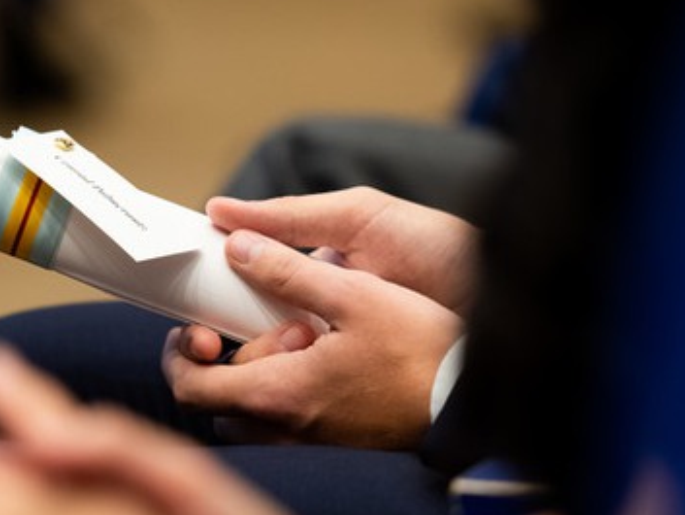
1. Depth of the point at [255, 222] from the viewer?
Approximately 1167 millimetres
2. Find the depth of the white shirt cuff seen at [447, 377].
Approximately 1118 millimetres
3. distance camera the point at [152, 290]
Approximately 1135 millimetres
